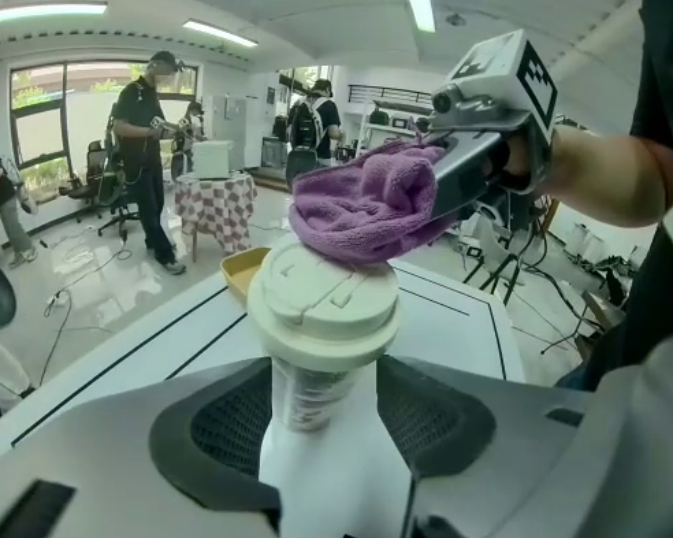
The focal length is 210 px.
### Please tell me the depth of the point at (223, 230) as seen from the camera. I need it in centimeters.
around 145.5 centimeters

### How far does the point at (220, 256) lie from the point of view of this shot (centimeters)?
around 180.1 centimeters

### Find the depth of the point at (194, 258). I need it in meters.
around 1.654 meters

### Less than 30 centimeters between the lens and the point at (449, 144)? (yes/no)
yes

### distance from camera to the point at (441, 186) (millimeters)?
around 121 millimeters

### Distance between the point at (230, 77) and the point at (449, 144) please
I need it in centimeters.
around 566.1 centimeters

